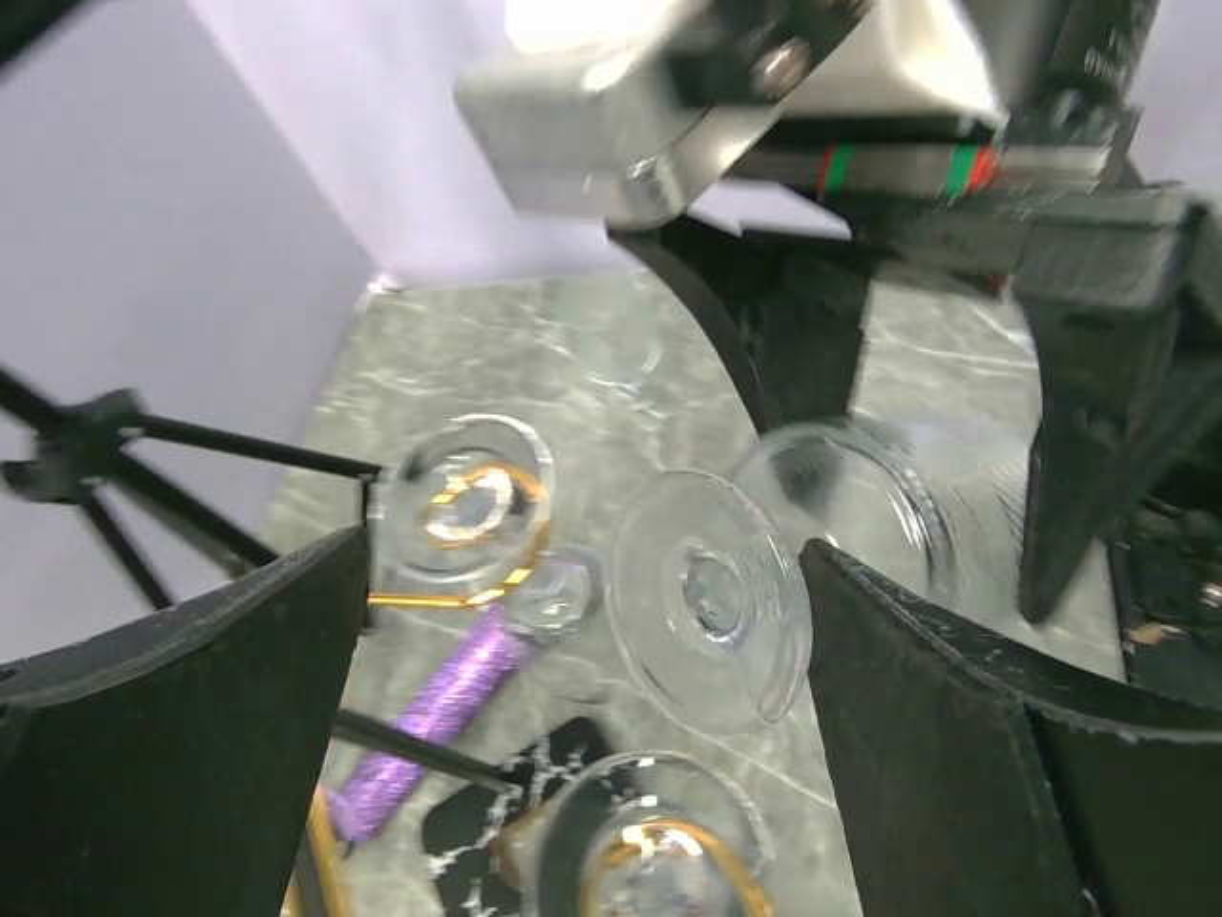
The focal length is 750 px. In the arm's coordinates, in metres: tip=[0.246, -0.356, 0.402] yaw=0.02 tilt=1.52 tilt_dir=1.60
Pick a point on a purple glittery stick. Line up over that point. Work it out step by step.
Purple glittery stick: pixel (489, 650)
Going straight down, the gripper lands at: (626, 619)
Offset right in the image: about -0.193 m
Offset up in the image: about 0.136 m, after correcting for the viewing angle (in raw pixels, the point is below the landing spot)
Image right, in the arm's axes = (cos(yaw), sin(yaw)) = (cos(0.02), sin(0.02)) = (1.000, 0.020)
Image up, in the arm's axes = (-sin(yaw), cos(yaw)) = (-0.020, 1.000)
Move = offset right * image right + offset up * image up = -0.193 * (1.000, 0.020) + 0.136 * (-0.020, 1.000) = (-0.196, 0.132) m
Target = tip + move = (0.246, -0.356) + (-0.196, 0.132) = (0.050, -0.224) m
Length of the move = sqrt((-0.196)^2 + 0.132^2) = 0.236 m
Lined up already (within 0.02 m)? 0.236 >= 0.02, so no
